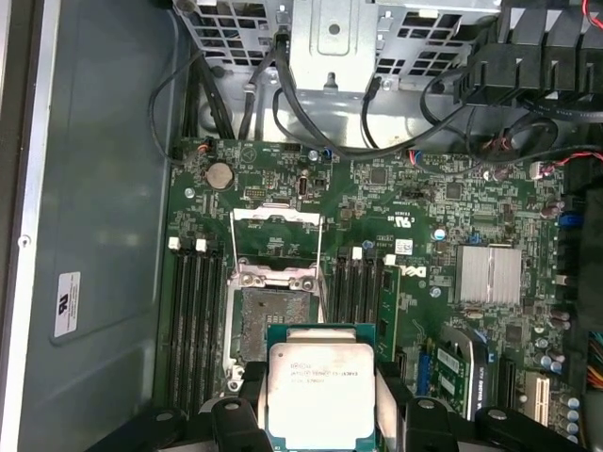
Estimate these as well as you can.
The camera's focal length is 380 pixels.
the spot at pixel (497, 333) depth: 28.2 centimetres.
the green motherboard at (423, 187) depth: 28.8 centimetres.
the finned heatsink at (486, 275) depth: 27.4 centimetres.
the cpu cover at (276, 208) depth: 28.3 centimetres.
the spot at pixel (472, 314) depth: 28.1 centimetres.
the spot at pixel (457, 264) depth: 28.3 centimetres.
